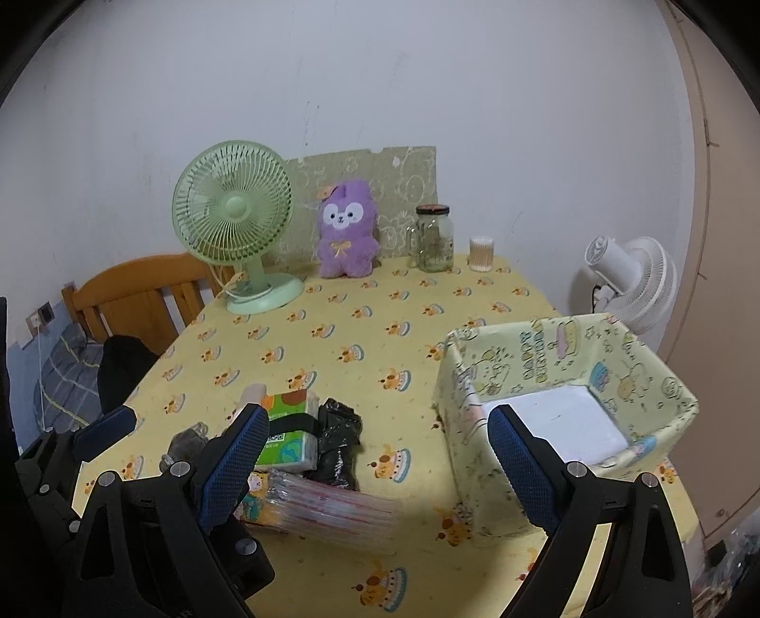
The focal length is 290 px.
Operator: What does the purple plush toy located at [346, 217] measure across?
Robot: Looks like 122 mm.
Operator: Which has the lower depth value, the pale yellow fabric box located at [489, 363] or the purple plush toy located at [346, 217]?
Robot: I'd say the pale yellow fabric box.
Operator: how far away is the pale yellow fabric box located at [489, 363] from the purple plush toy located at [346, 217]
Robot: Looks like 467 mm.
